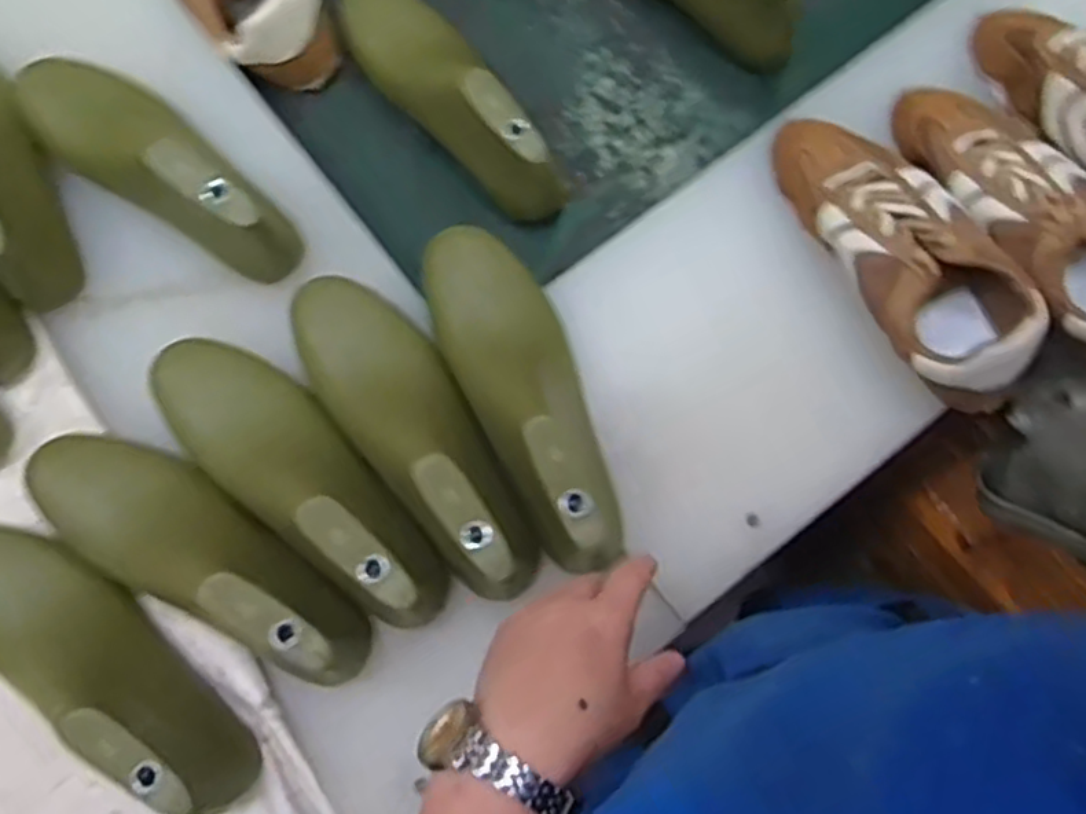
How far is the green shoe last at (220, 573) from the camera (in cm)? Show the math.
Edges: (30, 456), (370, 637)
Real size ≈ 24.0 cm
Apparent size = √((370 - 30)² + (637 - 456)²) = 385 px
Focal length ≈ 880 px
Depth = focal length · real size / apparent size = 880 · 24.0 / 385 = 54.9 cm
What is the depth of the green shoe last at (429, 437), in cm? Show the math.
Edges: (308, 280), (527, 587)
Real size ≈ 24.4 cm
Apparent size = √((527 - 308)² + (587 - 280)²) = 377 px
Depth = focal length · real size / apparent size = 880 · 24.4 / 377 = 57.0 cm
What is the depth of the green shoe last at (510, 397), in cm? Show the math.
Edges: (445, 229), (619, 559)
Real size ≈ 24.1 cm
Apparent size = √((619 - 445)² + (559 - 229)²) = 373 px
Depth = focal length · real size / apparent size = 880 · 24.1 / 373 = 56.9 cm
